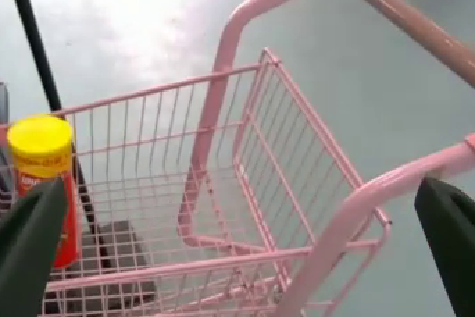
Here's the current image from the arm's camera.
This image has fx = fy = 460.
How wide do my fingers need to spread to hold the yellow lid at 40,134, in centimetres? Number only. 6.9
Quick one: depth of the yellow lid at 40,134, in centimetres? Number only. 50.4
